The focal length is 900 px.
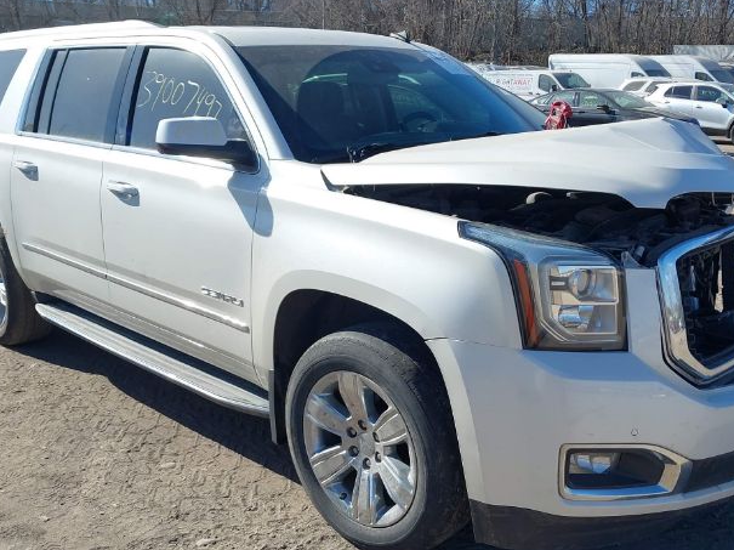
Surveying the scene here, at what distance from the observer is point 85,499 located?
13.0 feet

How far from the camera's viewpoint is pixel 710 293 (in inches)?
147

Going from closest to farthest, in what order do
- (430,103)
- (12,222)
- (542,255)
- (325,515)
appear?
(542,255), (325,515), (430,103), (12,222)

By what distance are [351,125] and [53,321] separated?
225 centimetres

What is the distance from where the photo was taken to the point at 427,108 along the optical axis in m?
4.44

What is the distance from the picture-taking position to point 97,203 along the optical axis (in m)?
4.56

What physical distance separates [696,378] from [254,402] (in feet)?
6.01

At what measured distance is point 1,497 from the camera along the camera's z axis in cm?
400

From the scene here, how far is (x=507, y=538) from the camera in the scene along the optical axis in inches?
117

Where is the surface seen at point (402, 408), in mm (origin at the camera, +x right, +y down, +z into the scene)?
(122, 460, 3085)

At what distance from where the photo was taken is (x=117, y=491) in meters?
4.03

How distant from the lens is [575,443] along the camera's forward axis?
277 cm

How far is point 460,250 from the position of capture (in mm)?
2890

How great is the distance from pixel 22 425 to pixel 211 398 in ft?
4.66

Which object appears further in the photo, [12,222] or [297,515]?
[12,222]

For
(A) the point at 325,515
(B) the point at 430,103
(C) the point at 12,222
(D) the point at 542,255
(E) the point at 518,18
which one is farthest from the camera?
(E) the point at 518,18

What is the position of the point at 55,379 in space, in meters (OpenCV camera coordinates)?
(-1.87, 0.63, 5.48)

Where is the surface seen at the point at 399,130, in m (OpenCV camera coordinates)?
(0.15, -0.67, 4.20)

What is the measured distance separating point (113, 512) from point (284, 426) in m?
0.82

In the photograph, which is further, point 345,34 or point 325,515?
point 345,34

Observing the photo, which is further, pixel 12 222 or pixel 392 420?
pixel 12 222

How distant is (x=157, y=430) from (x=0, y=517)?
100cm

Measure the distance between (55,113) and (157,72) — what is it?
3.23ft
